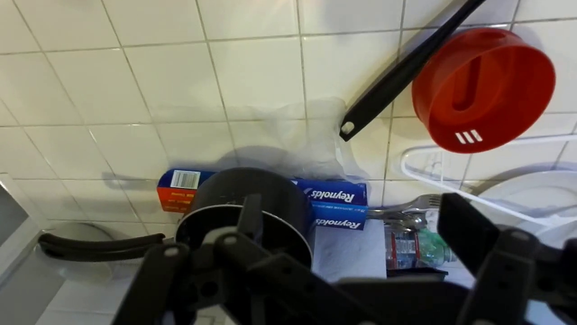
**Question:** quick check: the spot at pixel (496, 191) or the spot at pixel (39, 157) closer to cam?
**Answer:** The spot at pixel (496, 191)

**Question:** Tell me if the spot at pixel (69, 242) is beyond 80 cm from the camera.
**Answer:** No

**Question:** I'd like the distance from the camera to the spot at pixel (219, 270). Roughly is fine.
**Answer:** 11 cm

